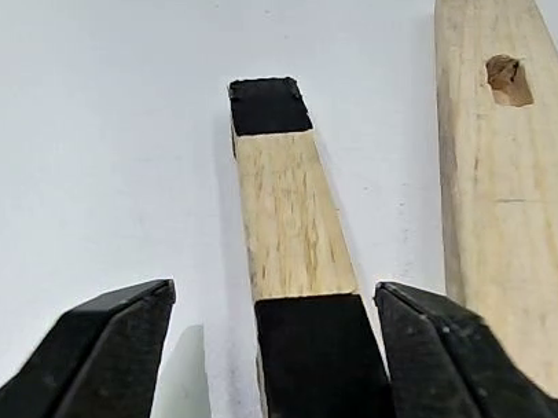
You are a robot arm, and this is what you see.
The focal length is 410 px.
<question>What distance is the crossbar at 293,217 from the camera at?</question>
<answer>116 mm</answer>
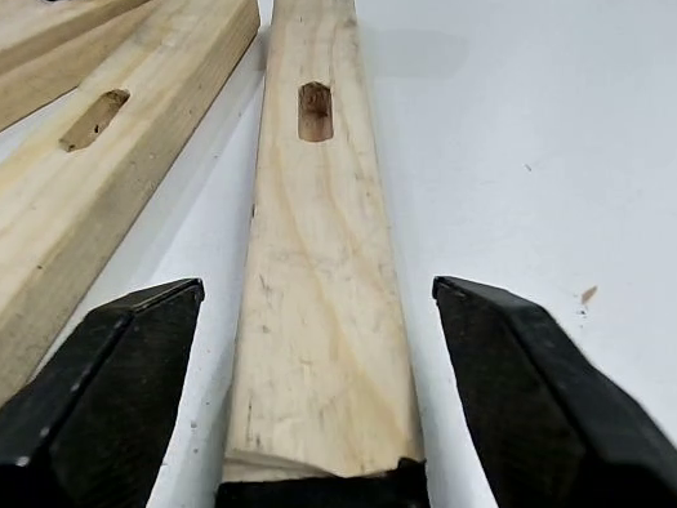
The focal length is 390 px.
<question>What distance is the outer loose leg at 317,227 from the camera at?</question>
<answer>104 mm</answer>
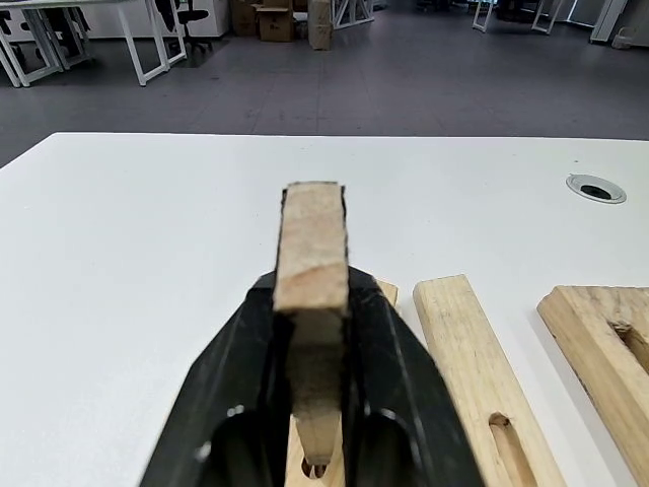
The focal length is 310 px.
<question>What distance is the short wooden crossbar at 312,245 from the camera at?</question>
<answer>65 mm</answer>
